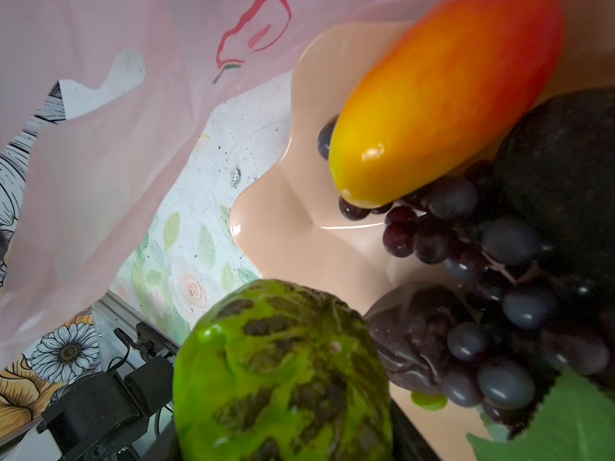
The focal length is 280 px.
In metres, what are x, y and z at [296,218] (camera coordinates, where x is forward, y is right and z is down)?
(0.184, -0.008, -0.006)

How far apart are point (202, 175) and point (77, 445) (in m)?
0.297

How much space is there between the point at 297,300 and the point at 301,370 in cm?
2.0

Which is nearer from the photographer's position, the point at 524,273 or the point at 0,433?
the point at 524,273

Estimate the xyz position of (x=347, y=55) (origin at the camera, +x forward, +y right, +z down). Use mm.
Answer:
(128, 17, -69)

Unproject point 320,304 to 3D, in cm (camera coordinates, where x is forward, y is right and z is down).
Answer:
(8.2, 0.4, 2.0)

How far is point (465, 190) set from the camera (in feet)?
0.387

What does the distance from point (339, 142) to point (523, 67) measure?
55mm

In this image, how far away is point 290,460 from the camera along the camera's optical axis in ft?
0.175

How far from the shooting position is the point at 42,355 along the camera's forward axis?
0.507m

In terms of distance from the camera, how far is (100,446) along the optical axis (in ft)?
0.916

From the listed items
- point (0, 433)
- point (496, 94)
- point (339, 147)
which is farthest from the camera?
point (0, 433)

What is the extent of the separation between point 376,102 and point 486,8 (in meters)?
0.033

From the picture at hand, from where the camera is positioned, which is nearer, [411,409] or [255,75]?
[411,409]

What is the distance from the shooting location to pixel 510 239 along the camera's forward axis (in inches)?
4.30

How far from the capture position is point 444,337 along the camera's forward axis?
0.139m

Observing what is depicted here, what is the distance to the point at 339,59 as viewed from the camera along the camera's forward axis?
0.425 ft

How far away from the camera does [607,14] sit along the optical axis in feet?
0.314

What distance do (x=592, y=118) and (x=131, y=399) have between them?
0.445 meters

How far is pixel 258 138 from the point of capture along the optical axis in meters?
0.238

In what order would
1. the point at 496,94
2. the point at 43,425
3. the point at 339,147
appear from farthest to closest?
the point at 43,425, the point at 339,147, the point at 496,94

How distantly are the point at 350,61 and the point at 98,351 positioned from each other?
2.482 feet

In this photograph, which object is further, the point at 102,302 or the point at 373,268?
the point at 102,302
